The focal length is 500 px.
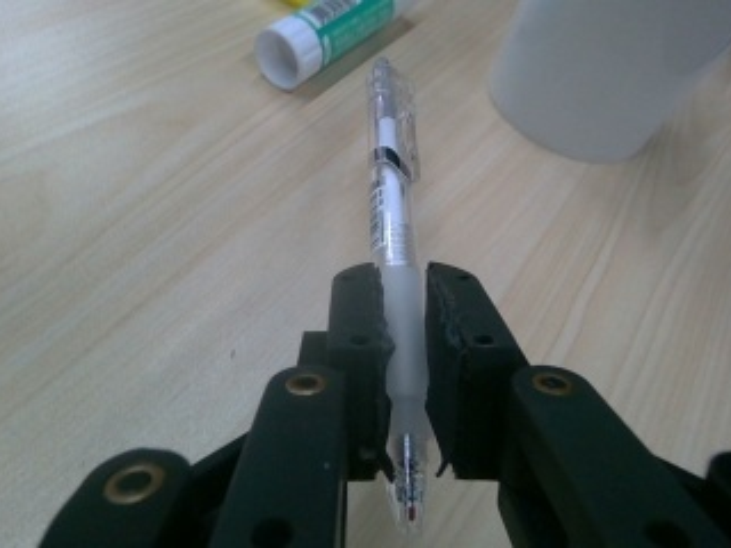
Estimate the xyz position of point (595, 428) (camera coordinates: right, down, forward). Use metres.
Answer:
(0.029, 0.019, 0.063)

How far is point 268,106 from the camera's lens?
20.3 cm

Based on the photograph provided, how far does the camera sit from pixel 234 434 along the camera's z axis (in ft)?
0.436

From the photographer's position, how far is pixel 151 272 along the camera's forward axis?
15.3 cm

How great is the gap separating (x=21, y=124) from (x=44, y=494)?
129mm

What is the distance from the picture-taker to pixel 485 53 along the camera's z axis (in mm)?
258

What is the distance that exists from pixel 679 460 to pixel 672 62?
0.141m

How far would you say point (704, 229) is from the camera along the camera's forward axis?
217 millimetres

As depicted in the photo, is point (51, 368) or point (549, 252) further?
point (549, 252)

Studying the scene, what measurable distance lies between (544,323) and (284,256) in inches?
3.64

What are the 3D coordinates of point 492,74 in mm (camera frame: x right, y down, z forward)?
(60, -95, 237)

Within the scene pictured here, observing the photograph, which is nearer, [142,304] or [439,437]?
[439,437]

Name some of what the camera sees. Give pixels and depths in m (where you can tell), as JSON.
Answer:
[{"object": "white cup", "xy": [620, 62], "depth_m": 0.187}, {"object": "green label", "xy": [332, 28], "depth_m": 0.204}, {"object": "clear pen", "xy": [391, 215]}]

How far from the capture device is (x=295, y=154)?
19.2cm

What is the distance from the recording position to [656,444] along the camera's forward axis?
0.157m

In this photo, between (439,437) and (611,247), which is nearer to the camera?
(439,437)

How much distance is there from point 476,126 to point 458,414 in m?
0.173

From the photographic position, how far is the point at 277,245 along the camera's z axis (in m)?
0.168
